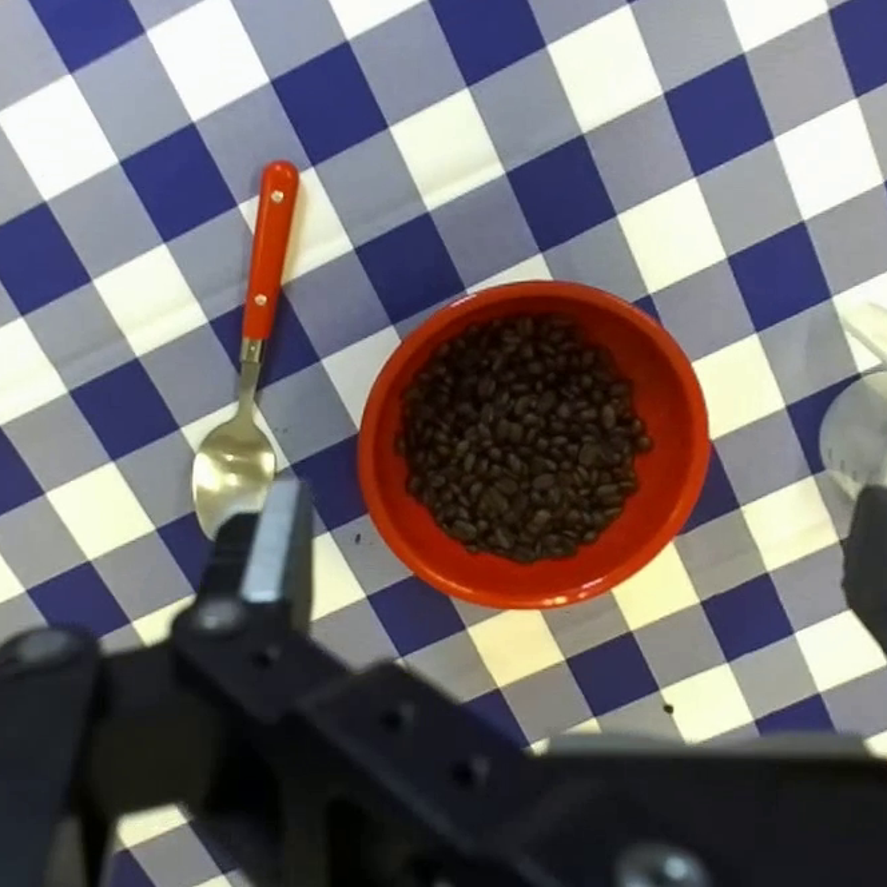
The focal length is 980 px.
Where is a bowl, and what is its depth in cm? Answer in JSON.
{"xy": [669, 408], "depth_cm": 48.2}
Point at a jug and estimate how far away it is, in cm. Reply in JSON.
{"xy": [859, 429], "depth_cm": 48.7}
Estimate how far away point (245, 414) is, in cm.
51.1
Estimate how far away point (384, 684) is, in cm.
9.8
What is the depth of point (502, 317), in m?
0.483
